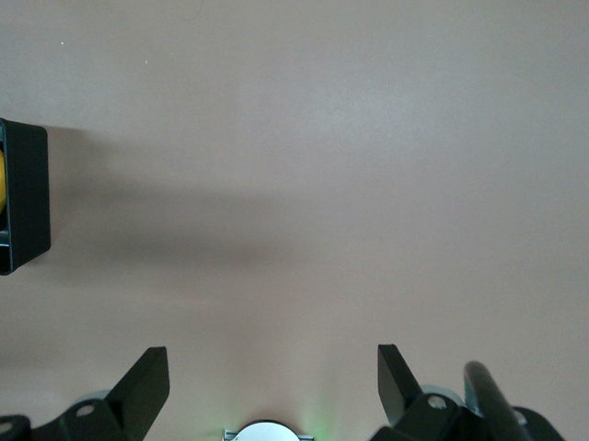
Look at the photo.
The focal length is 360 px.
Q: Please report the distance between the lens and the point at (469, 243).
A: Roughly 25.2 inches.
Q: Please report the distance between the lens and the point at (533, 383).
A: Roughly 27.5 inches.
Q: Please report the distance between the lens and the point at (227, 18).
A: Roughly 22.6 inches.
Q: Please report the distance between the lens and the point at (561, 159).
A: Roughly 23.9 inches.
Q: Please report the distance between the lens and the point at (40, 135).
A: Roughly 23.4 inches.
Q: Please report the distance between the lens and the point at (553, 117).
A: Roughly 23.4 inches.
